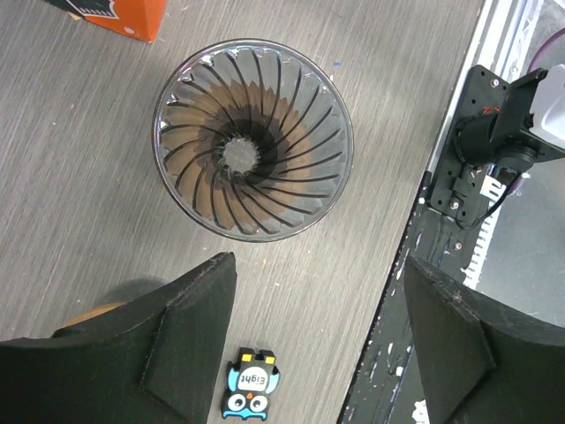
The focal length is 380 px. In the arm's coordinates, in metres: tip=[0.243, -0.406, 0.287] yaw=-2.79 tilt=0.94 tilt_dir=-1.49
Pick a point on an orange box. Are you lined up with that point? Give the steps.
Orange box: at (136, 22)
Going straight down, the gripper lands at: (235, 235)
Error right in the image: about -0.091 m
Error up in the image: about 0.188 m
Image right, in the arm's axes = (cos(yaw), sin(yaw)) = (cos(-2.79), sin(-2.79)) = (-0.939, -0.344)
Image up, in the arm's axes = (-sin(yaw), cos(yaw)) = (0.344, -0.939)
Move = error right * image right + error up * image up = -0.091 * (-0.939, -0.344) + 0.188 * (0.344, -0.939) = (0.150, -0.145) m
Goal = tip + move = (0.243, -0.406) + (0.150, -0.145) = (0.393, -0.551) m
Distance to move = sqrt(0.150^2 + (-0.145)^2) = 0.209 m
Lined up (within 0.02 m)? 0.209 >= 0.02, so no
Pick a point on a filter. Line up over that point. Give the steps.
Filter: at (253, 139)
Going straight down, the gripper lands at: (235, 235)
Error right in the image: about -0.004 m
Error up in the image: about 0.074 m
Image right, in the arm's axes = (cos(yaw), sin(yaw)) = (cos(-2.79), sin(-2.79)) = (-0.939, -0.344)
Image up, in the arm's axes = (-sin(yaw), cos(yaw)) = (0.344, -0.939)
Move = error right * image right + error up * image up = -0.004 * (-0.939, -0.344) + 0.074 * (0.344, -0.939) = (0.029, -0.068) m
Goal = tip + move = (0.243, -0.406) + (0.029, -0.068) = (0.272, -0.474) m
Distance to move = sqrt(0.029^2 + (-0.068)^2) = 0.074 m
Lined up before moving (within 0.02 m)? 0.074 >= 0.02, so no
